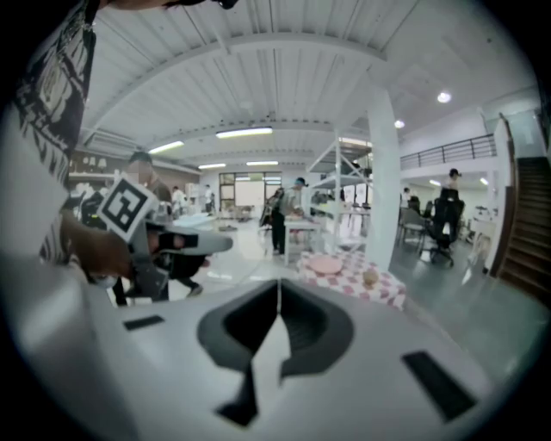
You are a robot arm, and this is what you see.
Give the depth of point column 250, row 229 relative to the camera. Reply in plain English.
The distance between the camera and point column 250, row 229 comes out to 4.52 metres.

Give the depth of point column 178, row 113 relative to the camera. Reply in plain English.
The distance between the camera and point column 178, row 113 comes out to 1.77 metres.

Give the depth of point column 272, row 168 relative to the camera. Reply in plain English.
The distance between the camera and point column 272, row 168 comes out to 4.83 metres.

Give the depth of point column 254, row 122 relative to the camera. Reply in plain English.
The distance between the camera and point column 254, row 122 comes out to 2.13 metres.

Give the depth of point column 245, row 145 relative to the camera. Reply in plain English.
The distance between the camera and point column 245, row 145 comes out to 3.88 metres.

Give the depth of point column 325, row 118 relative to the camera. Reply in plain English.
The distance between the camera and point column 325, row 118 comes out to 2.33 metres.

How far does point column 279, row 117 lie from the point of view of this shot? Reply in plain English.
The depth of point column 279, row 117 is 2.40 metres.

